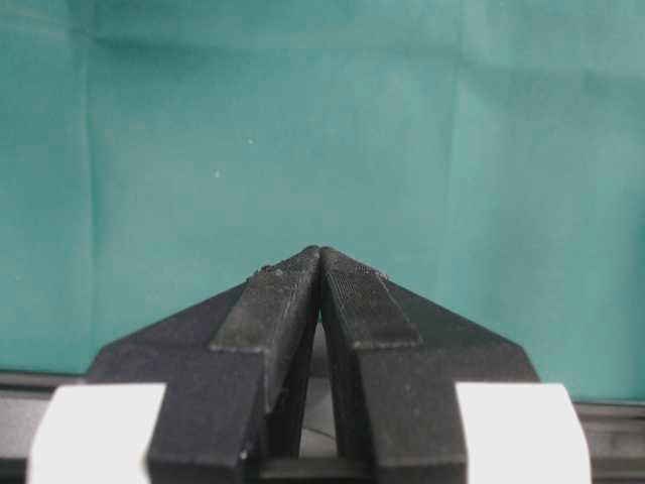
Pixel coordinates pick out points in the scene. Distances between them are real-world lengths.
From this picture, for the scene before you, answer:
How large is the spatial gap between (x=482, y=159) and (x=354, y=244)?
0.338 feet

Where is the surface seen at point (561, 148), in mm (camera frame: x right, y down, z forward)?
(168, -60, 431)

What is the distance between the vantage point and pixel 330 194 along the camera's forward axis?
43.4cm

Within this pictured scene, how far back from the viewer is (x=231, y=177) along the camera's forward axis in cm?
43.0

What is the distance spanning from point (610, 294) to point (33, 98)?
415 millimetres

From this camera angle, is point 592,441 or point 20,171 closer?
point 20,171

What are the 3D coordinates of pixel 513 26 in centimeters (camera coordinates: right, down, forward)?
(13.1, -13.7, 41.5)

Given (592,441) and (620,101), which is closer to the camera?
(620,101)

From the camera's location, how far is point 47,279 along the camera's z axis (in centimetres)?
44.2

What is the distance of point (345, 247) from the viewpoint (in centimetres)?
44.0

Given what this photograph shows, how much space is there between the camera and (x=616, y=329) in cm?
45.6

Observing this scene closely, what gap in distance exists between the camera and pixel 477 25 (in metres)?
0.41

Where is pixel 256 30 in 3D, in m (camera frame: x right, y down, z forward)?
(-0.035, -0.133, 0.412)

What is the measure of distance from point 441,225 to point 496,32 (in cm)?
13.0

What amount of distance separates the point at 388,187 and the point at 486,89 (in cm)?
9.0

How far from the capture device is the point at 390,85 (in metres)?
0.42

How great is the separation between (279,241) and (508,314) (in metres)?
0.17

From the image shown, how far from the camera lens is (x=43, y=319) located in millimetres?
447

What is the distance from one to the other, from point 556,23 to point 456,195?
12.8 cm

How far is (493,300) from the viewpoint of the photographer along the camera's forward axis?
45.0 cm
